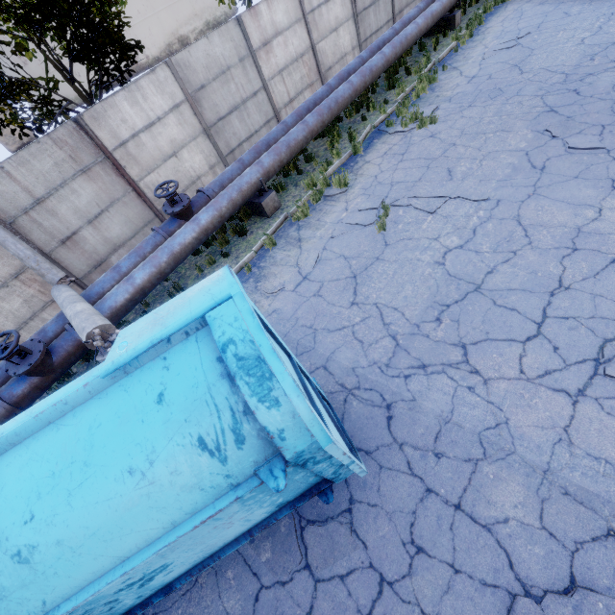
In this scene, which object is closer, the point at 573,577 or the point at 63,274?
the point at 573,577

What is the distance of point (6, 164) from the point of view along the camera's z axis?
6.74 meters

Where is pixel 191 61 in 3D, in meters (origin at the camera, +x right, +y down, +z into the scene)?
(-3.30, -7.01, 8.77)

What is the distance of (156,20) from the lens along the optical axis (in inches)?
2261

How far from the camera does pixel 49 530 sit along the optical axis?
2.22 m

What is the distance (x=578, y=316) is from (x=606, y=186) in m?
2.92

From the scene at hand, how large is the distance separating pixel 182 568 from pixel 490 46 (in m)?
15.9

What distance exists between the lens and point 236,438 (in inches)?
90.2

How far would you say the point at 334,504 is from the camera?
12.6 ft

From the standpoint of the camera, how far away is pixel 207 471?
90.2 inches

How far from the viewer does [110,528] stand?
7.35 feet

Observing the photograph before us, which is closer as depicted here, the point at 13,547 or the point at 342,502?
the point at 13,547

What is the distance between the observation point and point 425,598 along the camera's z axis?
306 centimetres

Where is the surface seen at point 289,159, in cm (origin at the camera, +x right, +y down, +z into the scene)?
(-50, -417, 864)

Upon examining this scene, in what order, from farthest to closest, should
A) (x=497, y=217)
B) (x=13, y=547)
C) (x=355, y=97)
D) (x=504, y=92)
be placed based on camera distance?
1. (x=355, y=97)
2. (x=504, y=92)
3. (x=497, y=217)
4. (x=13, y=547)

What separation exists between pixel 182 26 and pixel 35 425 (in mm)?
83447

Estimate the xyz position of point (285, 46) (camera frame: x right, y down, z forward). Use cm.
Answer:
(-76, -915, 1078)

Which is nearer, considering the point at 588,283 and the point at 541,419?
the point at 541,419

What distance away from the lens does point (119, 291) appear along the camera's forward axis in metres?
6.50

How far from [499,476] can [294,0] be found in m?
14.5

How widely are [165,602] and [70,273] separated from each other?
7.77 meters

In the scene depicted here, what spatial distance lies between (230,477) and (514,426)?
11.0 ft

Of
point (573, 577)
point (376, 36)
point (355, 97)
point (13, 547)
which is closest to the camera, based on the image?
point (13, 547)
